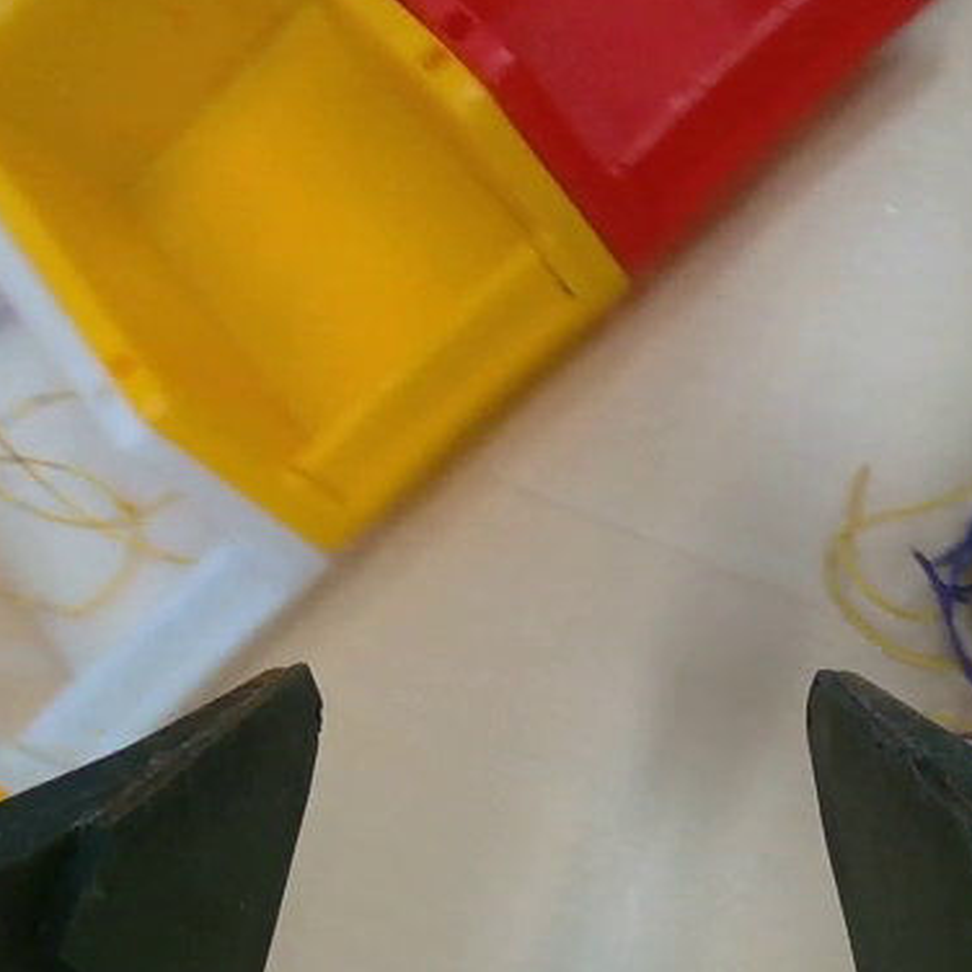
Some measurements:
On the image's horizontal axis, does the yellow bin at (290, 221) fall left or right of the red bin at (652, 65)?
=> left
From the yellow bin at (290, 221), is the red bin at (652, 65) down or up in the frame?
=> up
